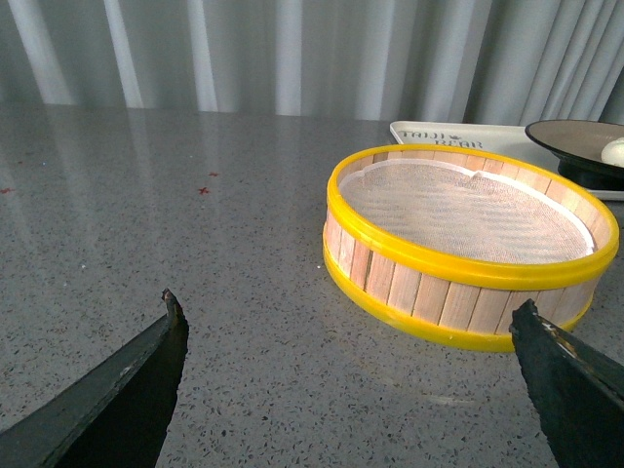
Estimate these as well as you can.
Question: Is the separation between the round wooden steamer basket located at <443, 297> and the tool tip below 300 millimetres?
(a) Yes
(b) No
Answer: (a)

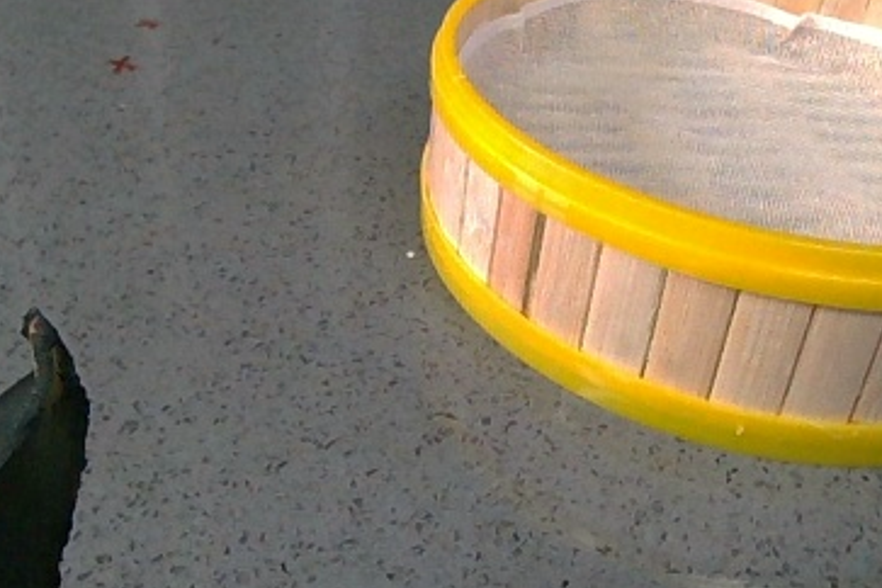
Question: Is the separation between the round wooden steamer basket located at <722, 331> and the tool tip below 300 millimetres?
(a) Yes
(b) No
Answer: (a)

